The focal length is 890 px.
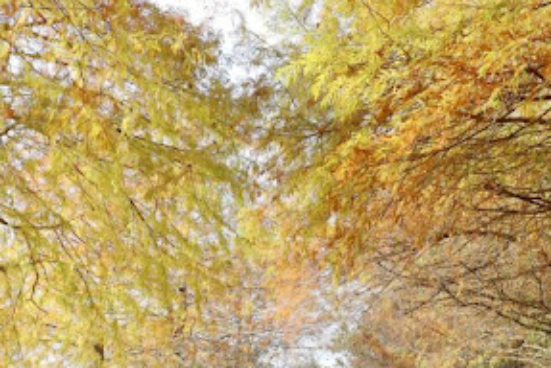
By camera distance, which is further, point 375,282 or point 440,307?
point 440,307

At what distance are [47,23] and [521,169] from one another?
12.7 ft

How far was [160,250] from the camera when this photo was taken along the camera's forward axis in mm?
8257

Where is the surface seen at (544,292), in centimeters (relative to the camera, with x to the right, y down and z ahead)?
(361, 146, 1184)

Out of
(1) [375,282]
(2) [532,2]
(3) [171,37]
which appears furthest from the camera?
(1) [375,282]

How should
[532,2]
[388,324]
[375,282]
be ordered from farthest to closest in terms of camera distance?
1. [388,324]
2. [375,282]
3. [532,2]

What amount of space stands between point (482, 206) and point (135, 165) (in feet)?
10.3

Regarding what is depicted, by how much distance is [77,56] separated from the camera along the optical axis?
7055 millimetres

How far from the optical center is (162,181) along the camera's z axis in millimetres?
7986

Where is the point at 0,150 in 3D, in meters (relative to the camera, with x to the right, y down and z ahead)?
(-2.41, -0.30, 8.02)

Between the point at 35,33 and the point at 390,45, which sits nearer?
the point at 390,45

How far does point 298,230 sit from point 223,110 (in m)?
1.90

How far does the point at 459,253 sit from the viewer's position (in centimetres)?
1124

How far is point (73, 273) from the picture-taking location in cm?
872

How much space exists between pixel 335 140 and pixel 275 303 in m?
9.60

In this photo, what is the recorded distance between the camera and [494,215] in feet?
27.4

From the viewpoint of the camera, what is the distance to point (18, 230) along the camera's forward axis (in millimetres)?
8548

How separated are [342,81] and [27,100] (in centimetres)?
355

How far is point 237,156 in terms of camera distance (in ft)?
26.4

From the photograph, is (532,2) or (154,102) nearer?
(532,2)

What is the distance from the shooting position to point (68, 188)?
10.1 metres

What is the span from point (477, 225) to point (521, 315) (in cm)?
388

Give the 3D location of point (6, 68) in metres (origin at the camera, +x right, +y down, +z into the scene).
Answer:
(-2.30, -1.00, 7.80)
